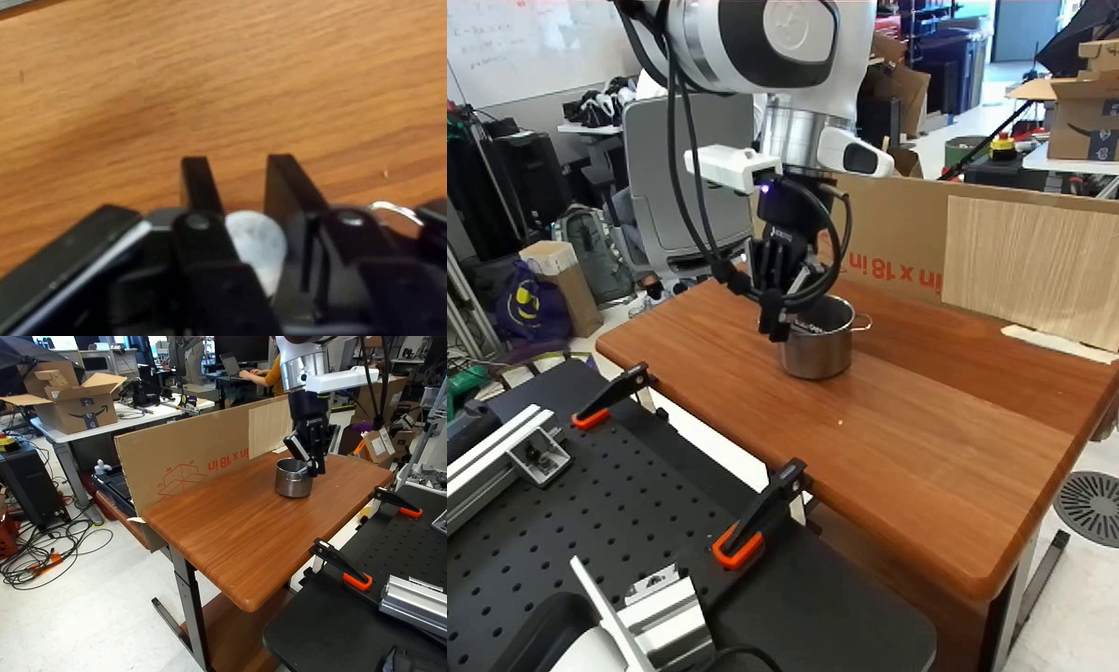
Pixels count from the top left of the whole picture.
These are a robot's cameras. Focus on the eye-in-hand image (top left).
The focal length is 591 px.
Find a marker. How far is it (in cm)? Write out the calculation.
Position in the image: (260, 245)
Opposite edges: (243, 209), (280, 282)
Size in the image = sqrt((280 - 243)**2 + (282 - 209)**2) = 82 px
True size ~ 2.0 cm
Distance from the camera = focal length * true size / size in the image = 591 * 2.0 / 82 = 14.4 cm
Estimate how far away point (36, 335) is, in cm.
9.6
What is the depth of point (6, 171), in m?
0.231
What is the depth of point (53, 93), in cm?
23.0
